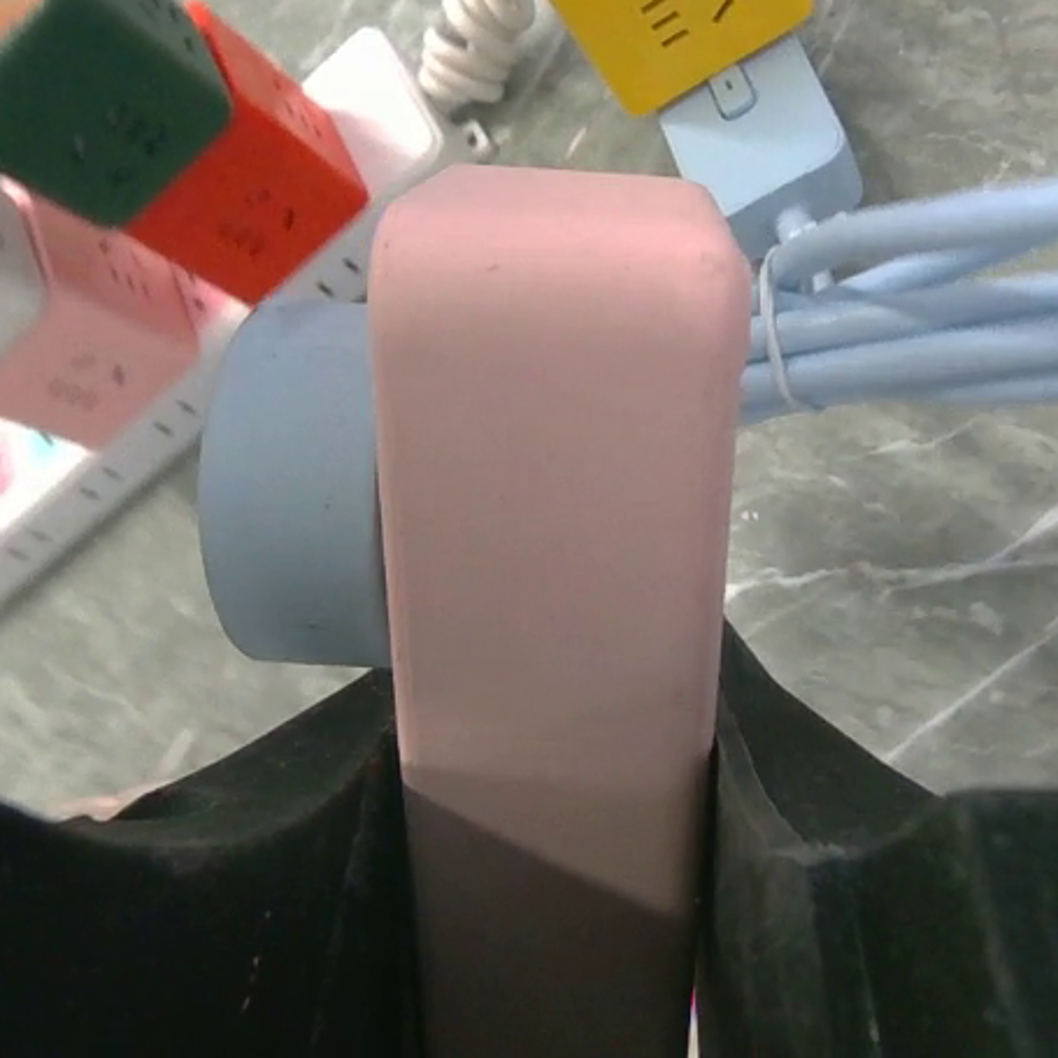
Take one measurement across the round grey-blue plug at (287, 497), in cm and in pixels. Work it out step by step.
Real size: about 3.2 cm
Endpoints: (276, 307), (298, 660)
Size in the image = sqrt((298 - 276)^2 + (660 - 307)^2) = 354 px
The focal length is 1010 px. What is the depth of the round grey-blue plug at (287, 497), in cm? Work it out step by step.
Distance from the camera = focal length * real size / size in the image = 1010 * 3.2 / 354 = 9.1 cm
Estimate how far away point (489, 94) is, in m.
0.360
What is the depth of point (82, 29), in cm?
24.4
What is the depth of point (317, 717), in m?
0.097
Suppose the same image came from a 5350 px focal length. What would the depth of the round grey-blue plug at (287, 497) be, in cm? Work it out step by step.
Distance from the camera = focal length * real size / size in the image = 5350 * 3.2 / 354 = 48.4 cm
